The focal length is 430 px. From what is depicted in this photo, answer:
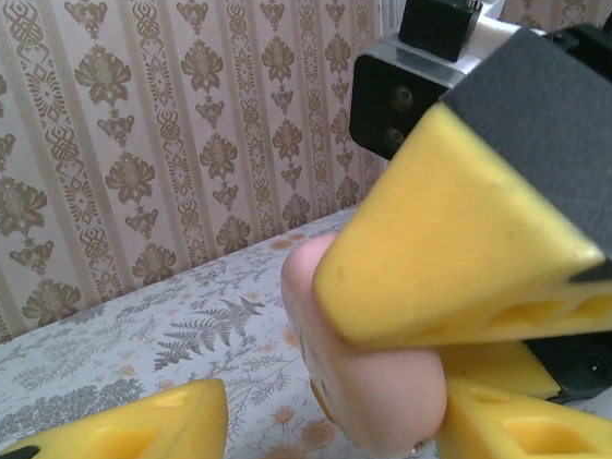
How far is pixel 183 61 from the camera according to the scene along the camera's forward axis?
61.7 cm

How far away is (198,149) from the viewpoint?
66.1 centimetres

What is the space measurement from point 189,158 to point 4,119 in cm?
23.0

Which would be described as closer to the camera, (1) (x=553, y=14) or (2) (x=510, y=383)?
(2) (x=510, y=383)

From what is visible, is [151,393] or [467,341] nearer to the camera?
[467,341]

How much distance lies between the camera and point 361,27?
82.4 cm

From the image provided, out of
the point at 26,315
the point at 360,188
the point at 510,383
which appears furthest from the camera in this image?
the point at 360,188

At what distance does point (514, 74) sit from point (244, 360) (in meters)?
0.43

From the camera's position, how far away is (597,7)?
1.969ft

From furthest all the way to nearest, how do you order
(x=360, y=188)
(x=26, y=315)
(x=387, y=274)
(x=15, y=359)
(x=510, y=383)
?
(x=360, y=188)
(x=26, y=315)
(x=15, y=359)
(x=510, y=383)
(x=387, y=274)

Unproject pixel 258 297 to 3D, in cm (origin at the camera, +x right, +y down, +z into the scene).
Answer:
(-6.4, 9.1, 57.5)

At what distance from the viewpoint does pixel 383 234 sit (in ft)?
0.22

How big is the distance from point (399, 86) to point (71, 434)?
0.429 ft

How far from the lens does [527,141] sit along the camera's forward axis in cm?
6.2

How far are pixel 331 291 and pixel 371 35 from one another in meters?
0.88

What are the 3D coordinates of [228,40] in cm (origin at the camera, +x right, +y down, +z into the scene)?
(-11.7, -28.6, 65.4)

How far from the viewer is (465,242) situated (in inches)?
2.29

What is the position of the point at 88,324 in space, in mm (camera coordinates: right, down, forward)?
(-280, 123, 553)

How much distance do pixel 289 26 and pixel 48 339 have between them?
1.937ft

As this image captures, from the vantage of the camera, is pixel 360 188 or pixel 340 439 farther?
pixel 360 188

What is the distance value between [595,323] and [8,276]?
62.4 cm

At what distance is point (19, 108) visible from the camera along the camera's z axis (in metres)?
0.50

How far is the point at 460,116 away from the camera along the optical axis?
6.7 cm
